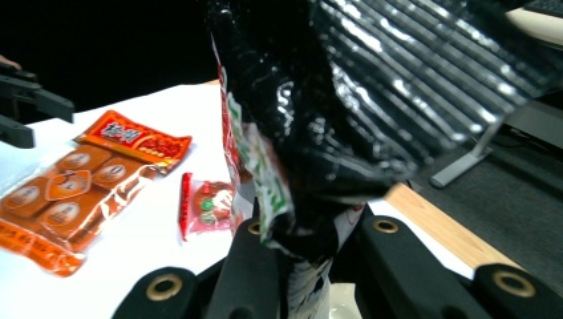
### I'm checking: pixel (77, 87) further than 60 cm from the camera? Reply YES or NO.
YES

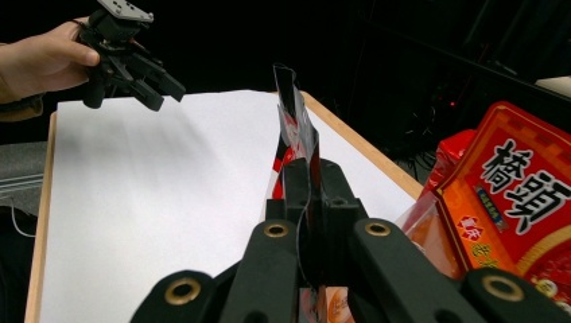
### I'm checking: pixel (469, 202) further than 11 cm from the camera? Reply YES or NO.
YES

